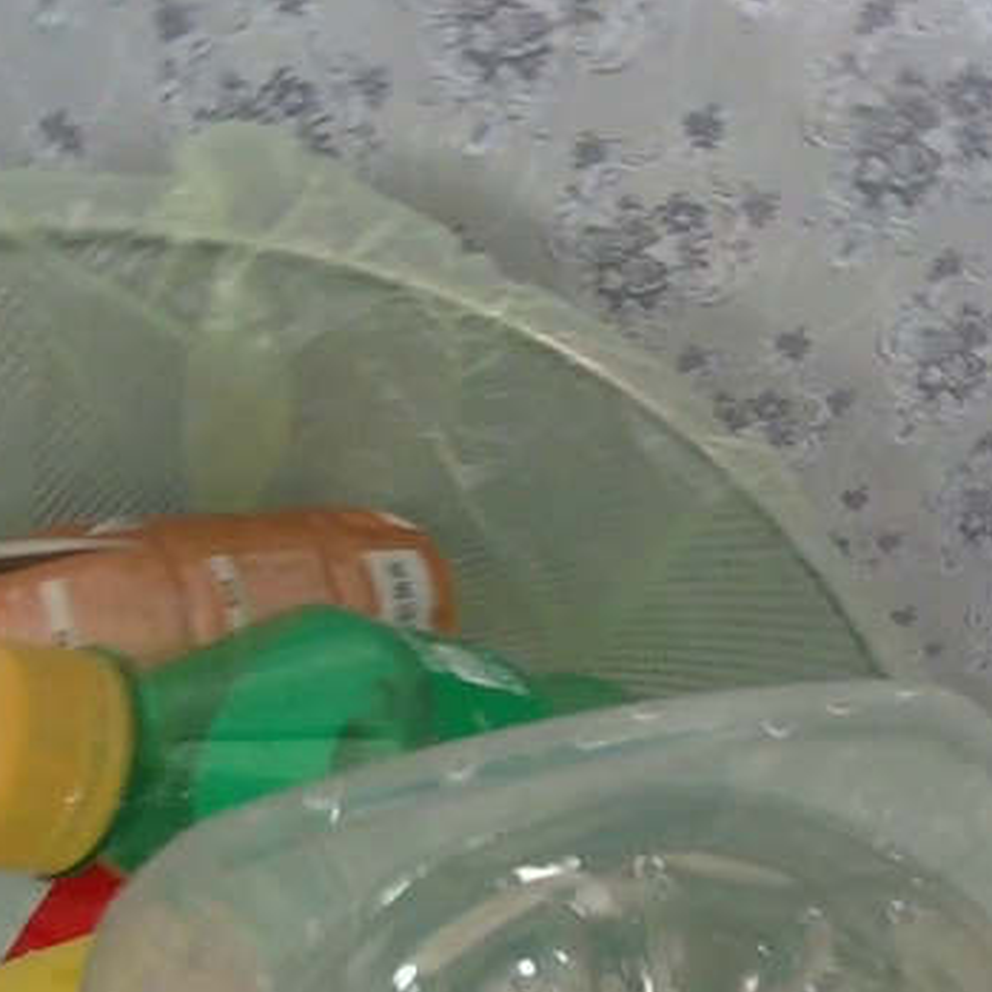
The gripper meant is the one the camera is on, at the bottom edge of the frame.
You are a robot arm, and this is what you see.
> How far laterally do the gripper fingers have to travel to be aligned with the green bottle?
76 millimeters left
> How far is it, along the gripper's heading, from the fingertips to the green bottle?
50 millimeters
